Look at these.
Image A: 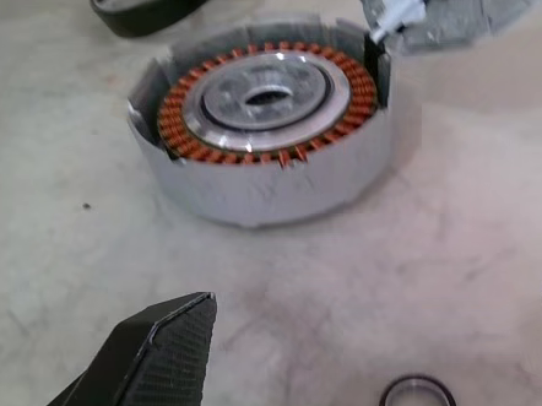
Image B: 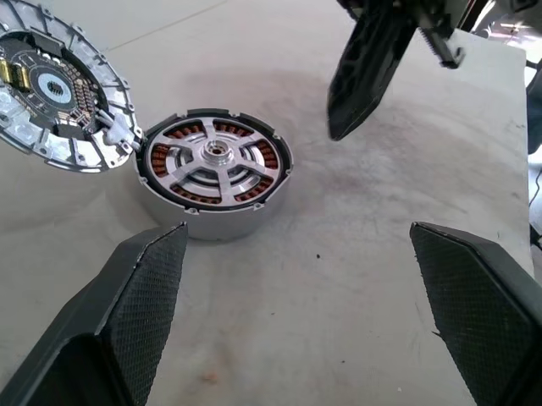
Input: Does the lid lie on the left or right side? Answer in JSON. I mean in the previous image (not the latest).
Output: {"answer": "right"}
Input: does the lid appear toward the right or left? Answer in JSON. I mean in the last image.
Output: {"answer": "left"}
